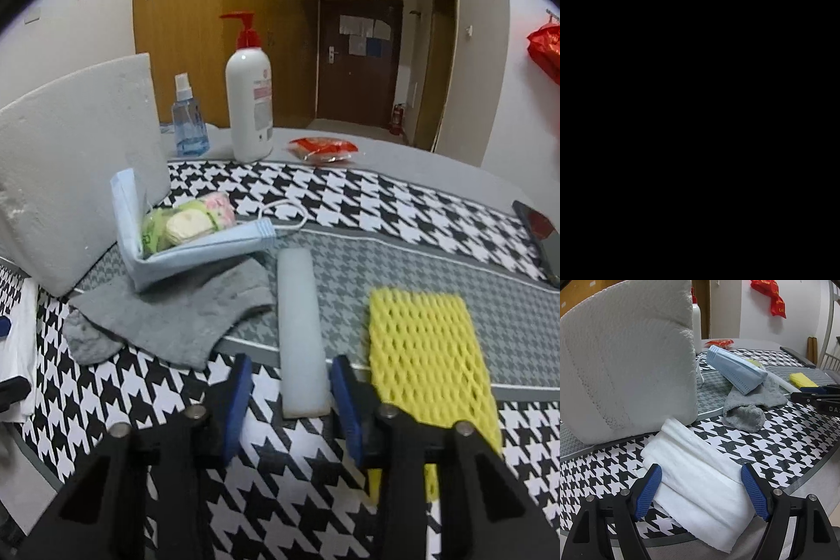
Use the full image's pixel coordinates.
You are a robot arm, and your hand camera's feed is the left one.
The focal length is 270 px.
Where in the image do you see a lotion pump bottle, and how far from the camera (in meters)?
[250,113], 0.255 meters

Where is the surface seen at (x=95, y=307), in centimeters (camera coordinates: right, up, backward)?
(-12.0, -1.6, -14.0)

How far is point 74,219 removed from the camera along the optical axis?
0.522 feet

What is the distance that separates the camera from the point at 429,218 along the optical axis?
0.718 feet

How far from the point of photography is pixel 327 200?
23.8cm

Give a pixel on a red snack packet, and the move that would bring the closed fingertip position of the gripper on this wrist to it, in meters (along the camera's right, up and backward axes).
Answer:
(322,149), offset (0.042, 0.194, -0.149)

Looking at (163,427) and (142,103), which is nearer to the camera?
(163,427)

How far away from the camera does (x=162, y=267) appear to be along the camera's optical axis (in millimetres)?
131

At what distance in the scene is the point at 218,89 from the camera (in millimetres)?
1088

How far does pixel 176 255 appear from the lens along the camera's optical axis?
0.429 feet

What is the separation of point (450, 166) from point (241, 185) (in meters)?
0.324

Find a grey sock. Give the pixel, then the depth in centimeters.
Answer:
[170,319], 14.2 centimeters

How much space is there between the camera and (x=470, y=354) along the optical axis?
0.368 ft

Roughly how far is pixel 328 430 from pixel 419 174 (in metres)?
0.318

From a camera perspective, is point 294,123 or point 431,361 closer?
point 431,361

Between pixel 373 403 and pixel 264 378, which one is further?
pixel 264 378

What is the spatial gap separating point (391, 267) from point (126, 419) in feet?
0.635

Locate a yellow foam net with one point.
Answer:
[428,344]

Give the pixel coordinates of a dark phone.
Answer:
[549,250]

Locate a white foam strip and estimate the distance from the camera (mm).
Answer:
(301, 332), 134 mm

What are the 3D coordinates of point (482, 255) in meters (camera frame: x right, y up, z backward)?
(0.181, 0.024, -0.185)

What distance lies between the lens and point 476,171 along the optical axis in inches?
12.79

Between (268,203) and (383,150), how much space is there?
0.229 m
